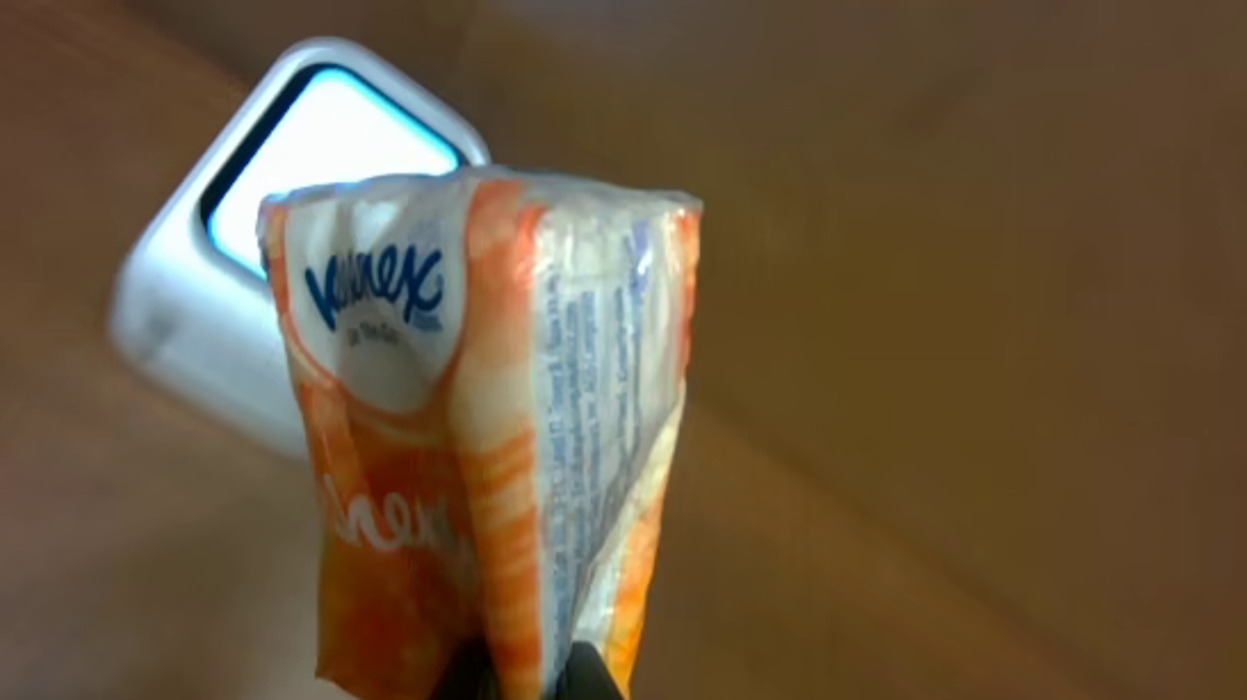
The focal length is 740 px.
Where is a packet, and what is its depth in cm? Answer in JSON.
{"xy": [486, 286], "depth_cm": 7.1}
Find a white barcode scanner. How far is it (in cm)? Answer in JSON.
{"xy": [338, 121], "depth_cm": 25.9}
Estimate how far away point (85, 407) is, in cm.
27.0
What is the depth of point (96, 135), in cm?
30.5
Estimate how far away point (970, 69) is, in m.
0.23
